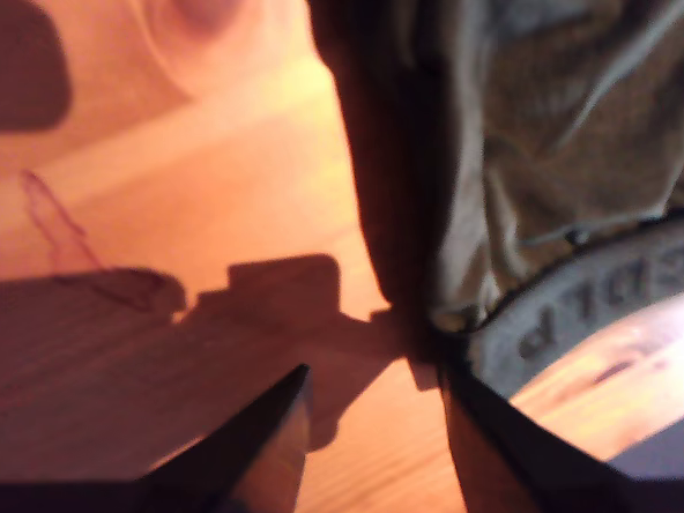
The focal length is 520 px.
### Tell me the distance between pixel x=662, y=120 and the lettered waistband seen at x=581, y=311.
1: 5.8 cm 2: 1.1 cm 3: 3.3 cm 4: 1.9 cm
1: 5.8 cm

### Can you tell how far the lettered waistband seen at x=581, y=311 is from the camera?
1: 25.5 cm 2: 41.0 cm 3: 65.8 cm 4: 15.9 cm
4: 15.9 cm

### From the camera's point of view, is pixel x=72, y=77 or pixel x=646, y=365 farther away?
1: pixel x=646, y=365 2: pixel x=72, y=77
1: pixel x=646, y=365

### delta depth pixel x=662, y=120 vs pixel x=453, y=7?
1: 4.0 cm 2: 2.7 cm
2: 2.7 cm

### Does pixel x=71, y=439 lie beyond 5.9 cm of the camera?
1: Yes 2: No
1: Yes

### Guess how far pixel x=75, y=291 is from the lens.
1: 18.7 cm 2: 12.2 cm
2: 12.2 cm

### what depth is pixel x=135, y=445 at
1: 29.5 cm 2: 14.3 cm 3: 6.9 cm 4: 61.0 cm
2: 14.3 cm

